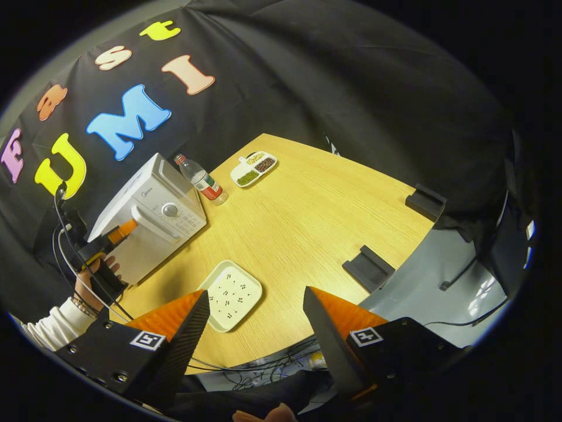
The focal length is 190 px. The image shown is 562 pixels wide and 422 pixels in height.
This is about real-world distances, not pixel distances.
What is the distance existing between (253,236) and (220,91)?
2.484ft

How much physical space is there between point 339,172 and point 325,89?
45.1 centimetres

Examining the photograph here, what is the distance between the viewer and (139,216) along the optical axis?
0.360m

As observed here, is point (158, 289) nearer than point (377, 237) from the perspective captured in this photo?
No

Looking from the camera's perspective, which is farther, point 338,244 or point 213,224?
point 213,224

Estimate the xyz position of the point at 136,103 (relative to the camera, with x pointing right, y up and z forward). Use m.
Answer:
(-0.605, 0.555, 0.502)

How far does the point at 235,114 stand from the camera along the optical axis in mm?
746

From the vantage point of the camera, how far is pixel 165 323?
0.077m

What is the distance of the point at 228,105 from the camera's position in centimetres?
71.3

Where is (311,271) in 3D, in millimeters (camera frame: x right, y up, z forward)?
(55, -116, 306)

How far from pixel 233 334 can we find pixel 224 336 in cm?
2.4

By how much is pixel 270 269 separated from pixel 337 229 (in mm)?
152

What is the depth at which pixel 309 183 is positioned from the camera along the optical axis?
1.466 feet

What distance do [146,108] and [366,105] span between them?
0.904 metres

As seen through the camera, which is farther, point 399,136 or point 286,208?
point 399,136

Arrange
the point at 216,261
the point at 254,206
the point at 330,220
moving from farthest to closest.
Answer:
the point at 254,206, the point at 216,261, the point at 330,220

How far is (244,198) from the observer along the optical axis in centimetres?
52.4

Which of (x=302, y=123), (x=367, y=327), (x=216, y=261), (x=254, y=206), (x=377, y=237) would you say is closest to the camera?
(x=367, y=327)

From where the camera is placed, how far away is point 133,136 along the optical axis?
1.879 feet

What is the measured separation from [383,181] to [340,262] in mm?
210

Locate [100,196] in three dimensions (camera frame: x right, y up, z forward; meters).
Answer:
(-0.855, 0.088, 0.583)

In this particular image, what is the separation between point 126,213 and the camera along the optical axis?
359mm

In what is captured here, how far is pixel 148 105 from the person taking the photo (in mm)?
541
